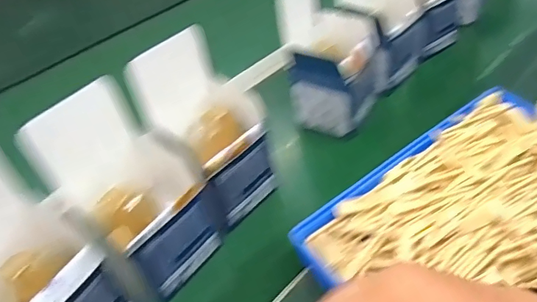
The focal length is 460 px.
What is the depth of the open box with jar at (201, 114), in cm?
46.4
